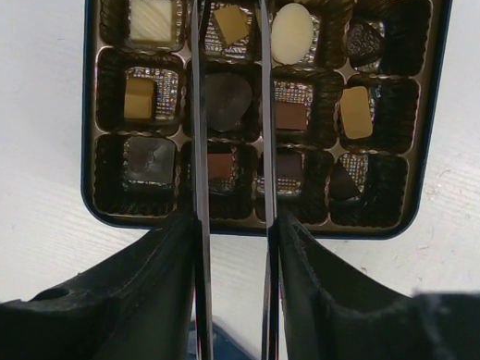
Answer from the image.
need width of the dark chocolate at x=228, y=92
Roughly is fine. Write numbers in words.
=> One inch
